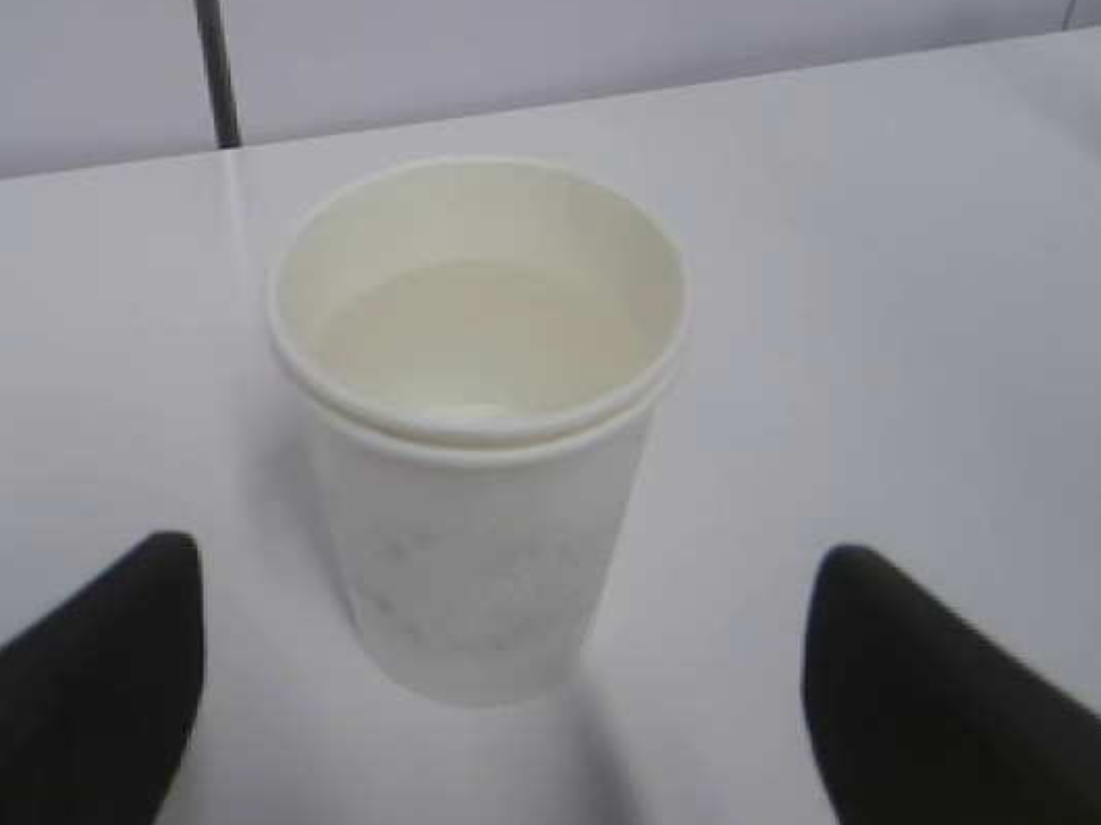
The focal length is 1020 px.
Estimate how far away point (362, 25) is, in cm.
36.7
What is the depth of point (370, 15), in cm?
36.5
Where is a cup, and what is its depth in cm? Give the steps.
Pixel: (480, 314)
Endpoints: (363, 645), (528, 161)
Span in the image = √((528 − 363)² + (645 − 161)²) = 511 px
True span ≈ 10.1 cm
Depth = focal length × true span / span in the image = 1020 × 10.1 / 511 = 20.2 cm
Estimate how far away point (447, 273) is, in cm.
21.1
